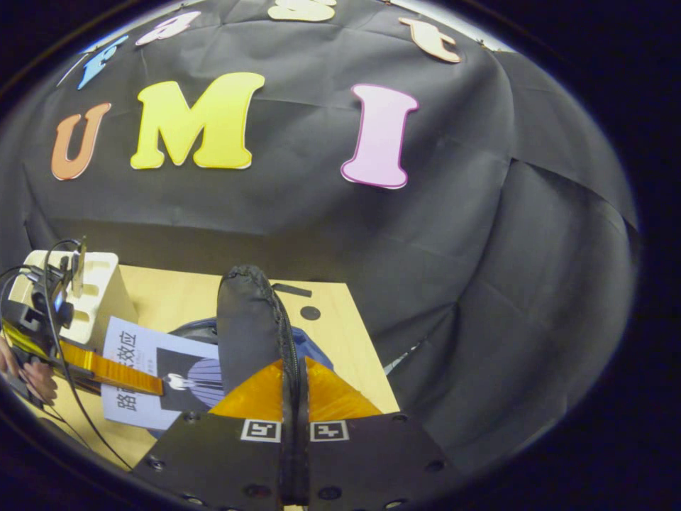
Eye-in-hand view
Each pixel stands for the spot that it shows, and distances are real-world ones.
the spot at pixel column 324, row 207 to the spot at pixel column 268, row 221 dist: 0.149m
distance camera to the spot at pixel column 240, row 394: 0.082m
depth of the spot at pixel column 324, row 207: 0.584m
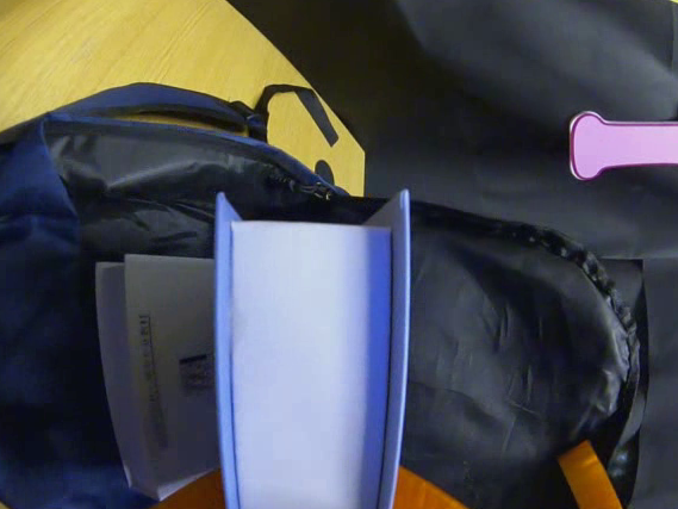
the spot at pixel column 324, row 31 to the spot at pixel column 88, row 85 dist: 0.292m
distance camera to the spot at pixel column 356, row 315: 0.090m
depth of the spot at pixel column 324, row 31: 0.397m
